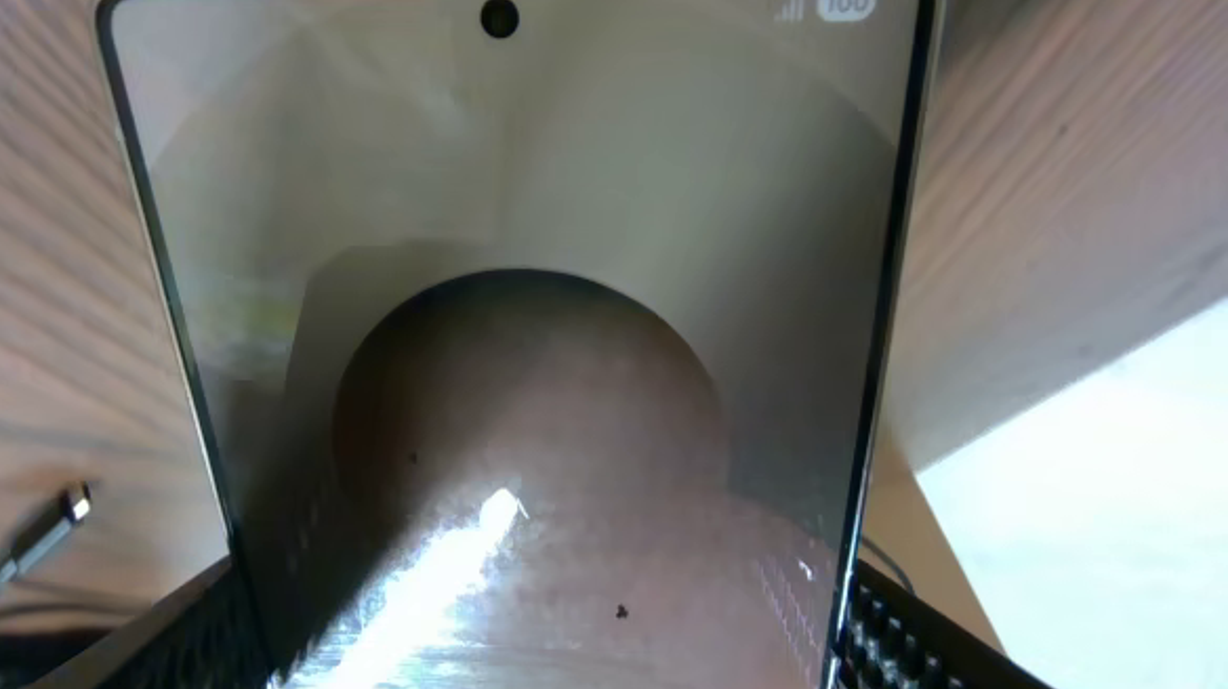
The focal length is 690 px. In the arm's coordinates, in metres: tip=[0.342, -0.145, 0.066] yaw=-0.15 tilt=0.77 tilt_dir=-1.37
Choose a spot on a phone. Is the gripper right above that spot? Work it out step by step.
Phone: at (524, 196)
Spot straight below the gripper: (553, 597)
Error right in the picture ≈ 0.008 m (as if seen from straight overhead; perspective puts the point's pixel left of the landing spot)
Error up in the picture ≈ 0.044 m
Picture right, in the arm's axes = (cos(yaw), sin(yaw)) = (cos(-0.15), sin(-0.15)) = (0.989, -0.149)
Picture up, in the arm's axes = (-sin(yaw), cos(yaw)) = (0.149, 0.989)
Move = error right × picture right + error up × picture up = 0.008 × (0.989, -0.149) + 0.044 × (0.149, 0.989) = (0.014, 0.042) m
Goal = tip + move = (0.342, -0.145) + (0.014, 0.042) = (0.356, -0.103) m
Distance to move = √(0.014² + 0.042²) = 0.044 m
Lined up (within 0.02 m)? 0.044 ≥ 0.02, so no
